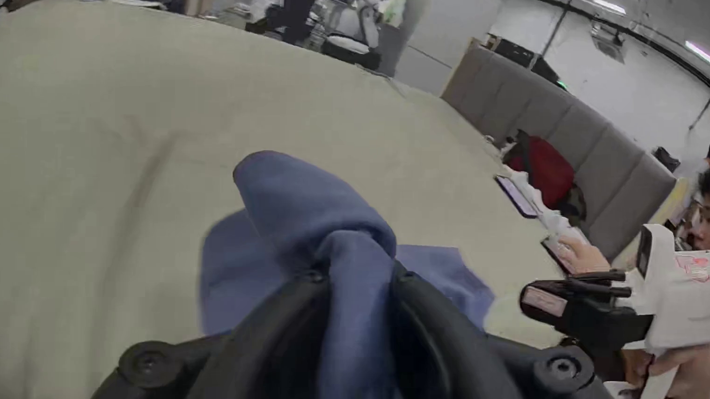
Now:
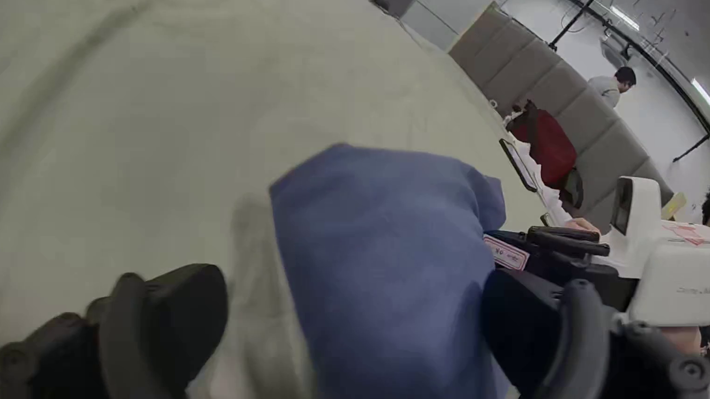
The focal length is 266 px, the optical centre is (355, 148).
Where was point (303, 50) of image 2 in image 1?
[299, 155]
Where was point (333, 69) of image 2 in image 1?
[326, 166]
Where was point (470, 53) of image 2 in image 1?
[460, 93]
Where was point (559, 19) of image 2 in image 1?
[546, 25]
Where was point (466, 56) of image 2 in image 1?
[458, 97]
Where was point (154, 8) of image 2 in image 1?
[180, 145]
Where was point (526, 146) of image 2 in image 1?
[524, 175]
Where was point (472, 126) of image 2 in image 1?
[462, 175]
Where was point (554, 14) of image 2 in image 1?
[541, 21]
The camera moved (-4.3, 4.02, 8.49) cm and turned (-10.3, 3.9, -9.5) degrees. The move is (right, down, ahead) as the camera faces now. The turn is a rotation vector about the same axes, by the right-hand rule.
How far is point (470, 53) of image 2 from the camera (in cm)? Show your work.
In image 1: (460, 93)
Lens distortion: too large to triangulate
Estimated depth ≈ 111.7 cm
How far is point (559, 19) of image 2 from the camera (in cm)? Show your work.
In image 1: (546, 25)
Lens distortion: too large to triangulate
Estimated depth ≈ 486.1 cm
